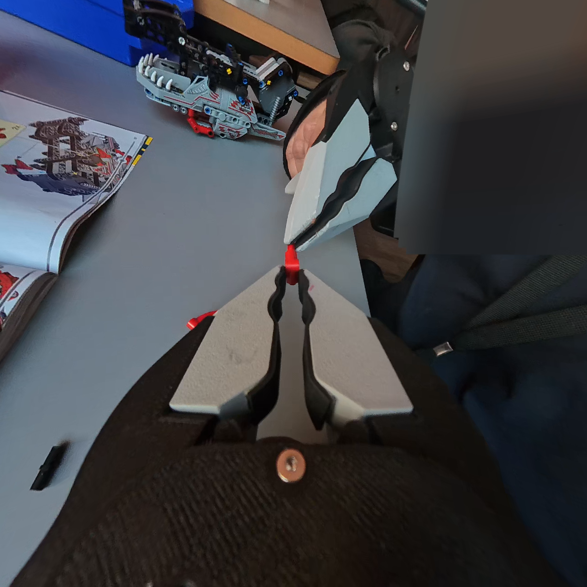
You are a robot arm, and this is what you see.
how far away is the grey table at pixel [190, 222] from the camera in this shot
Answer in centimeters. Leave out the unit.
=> 22.0
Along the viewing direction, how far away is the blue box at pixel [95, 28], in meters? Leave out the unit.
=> 0.305
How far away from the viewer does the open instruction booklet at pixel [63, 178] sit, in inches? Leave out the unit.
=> 7.7
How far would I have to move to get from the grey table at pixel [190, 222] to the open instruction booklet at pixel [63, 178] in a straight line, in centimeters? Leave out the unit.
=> 9.9
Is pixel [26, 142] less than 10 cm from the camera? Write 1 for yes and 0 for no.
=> 0
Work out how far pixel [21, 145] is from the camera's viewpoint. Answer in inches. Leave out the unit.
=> 8.0
